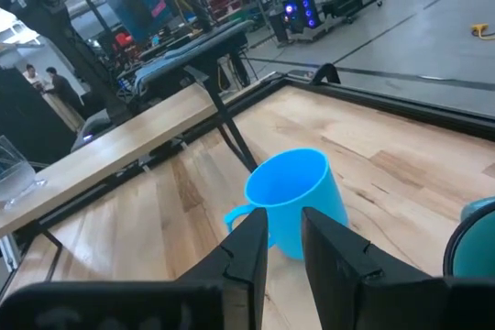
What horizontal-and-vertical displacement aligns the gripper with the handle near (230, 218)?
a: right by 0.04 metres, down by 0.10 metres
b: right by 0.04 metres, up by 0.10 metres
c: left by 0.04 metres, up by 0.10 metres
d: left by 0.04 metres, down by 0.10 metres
d
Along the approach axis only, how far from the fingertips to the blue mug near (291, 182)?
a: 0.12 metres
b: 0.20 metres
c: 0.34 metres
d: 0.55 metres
b
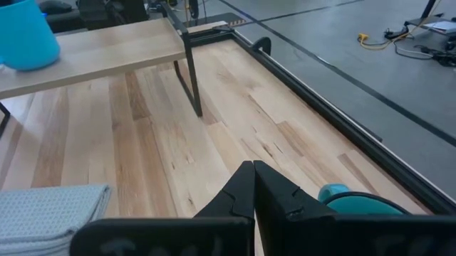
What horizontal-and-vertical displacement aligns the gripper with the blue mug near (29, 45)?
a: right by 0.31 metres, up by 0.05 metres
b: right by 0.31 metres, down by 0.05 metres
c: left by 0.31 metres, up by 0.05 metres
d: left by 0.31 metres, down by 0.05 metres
c
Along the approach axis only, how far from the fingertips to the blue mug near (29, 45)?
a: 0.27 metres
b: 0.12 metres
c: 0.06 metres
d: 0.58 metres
a
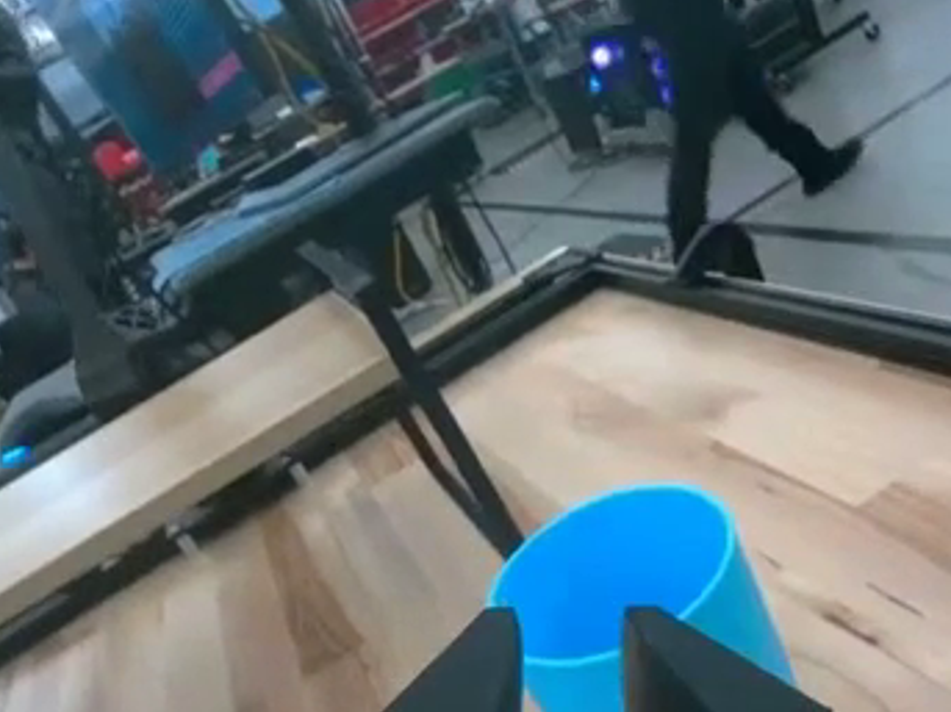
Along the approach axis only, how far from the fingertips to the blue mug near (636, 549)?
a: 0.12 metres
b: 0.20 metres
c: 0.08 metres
b
